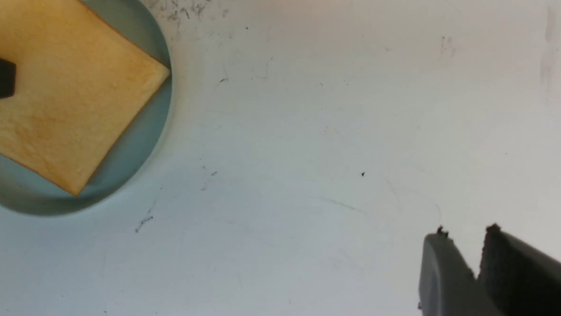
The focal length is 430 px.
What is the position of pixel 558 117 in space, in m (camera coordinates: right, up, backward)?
(0.177, 0.026, -0.267)

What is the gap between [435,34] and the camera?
29.3 centimetres

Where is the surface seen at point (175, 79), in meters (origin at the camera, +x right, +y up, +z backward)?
(-0.078, 0.059, -0.326)

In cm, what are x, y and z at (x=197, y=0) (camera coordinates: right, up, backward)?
(-6.4, 12.2, -33.8)

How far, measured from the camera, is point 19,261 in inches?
13.19

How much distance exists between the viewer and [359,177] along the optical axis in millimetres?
289

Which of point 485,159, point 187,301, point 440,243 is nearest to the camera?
point 440,243

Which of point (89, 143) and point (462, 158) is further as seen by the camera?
point (89, 143)

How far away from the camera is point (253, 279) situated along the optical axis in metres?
0.293

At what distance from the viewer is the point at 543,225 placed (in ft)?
0.849

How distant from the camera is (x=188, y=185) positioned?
0.315 metres

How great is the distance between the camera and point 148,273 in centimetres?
31.1

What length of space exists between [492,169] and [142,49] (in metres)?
0.268

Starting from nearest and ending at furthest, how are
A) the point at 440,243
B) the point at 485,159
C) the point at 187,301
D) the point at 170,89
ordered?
the point at 440,243, the point at 485,159, the point at 187,301, the point at 170,89

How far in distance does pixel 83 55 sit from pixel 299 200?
0.178m

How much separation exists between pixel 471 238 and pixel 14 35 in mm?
317

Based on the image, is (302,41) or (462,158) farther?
(302,41)

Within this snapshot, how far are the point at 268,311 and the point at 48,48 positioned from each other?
0.747 feet

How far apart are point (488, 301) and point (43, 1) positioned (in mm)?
303

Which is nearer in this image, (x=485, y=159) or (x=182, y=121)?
(x=485, y=159)

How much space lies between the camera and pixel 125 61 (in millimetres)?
301

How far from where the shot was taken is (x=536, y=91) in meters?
0.273

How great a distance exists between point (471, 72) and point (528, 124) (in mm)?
49
